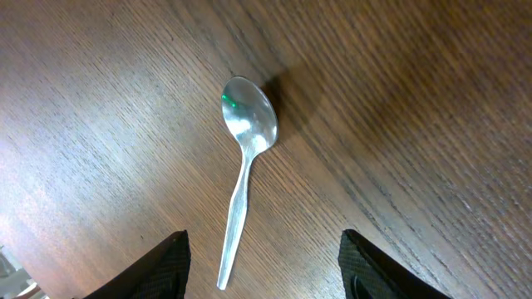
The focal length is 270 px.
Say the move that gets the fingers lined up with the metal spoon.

Left by 6 mm; up by 37 mm

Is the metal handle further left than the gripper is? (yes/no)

Yes

